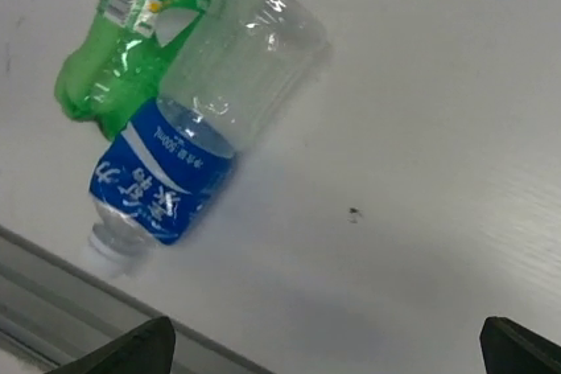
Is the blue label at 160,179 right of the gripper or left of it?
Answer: Left.
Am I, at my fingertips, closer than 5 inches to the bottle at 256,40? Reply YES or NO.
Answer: NO.
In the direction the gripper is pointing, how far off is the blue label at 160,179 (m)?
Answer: Around 0.148 metres.
